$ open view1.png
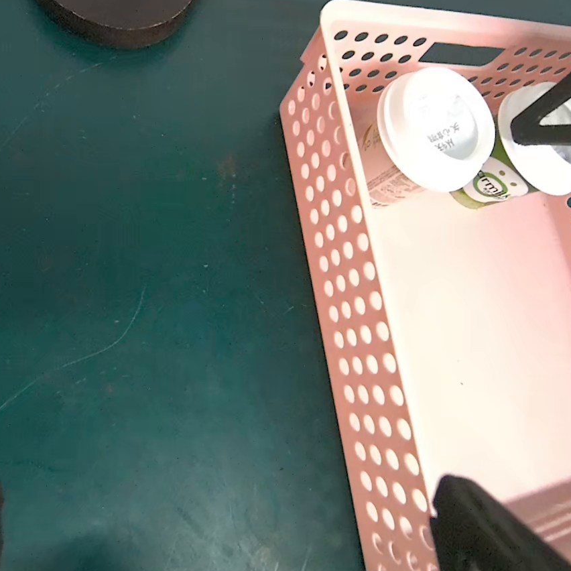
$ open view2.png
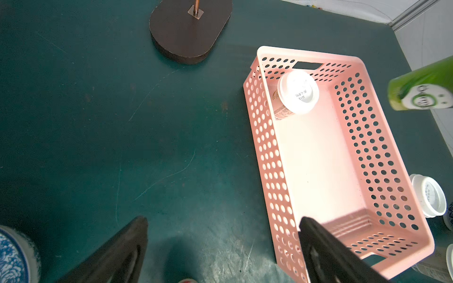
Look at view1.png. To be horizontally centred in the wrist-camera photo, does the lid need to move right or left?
left
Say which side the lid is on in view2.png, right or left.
right
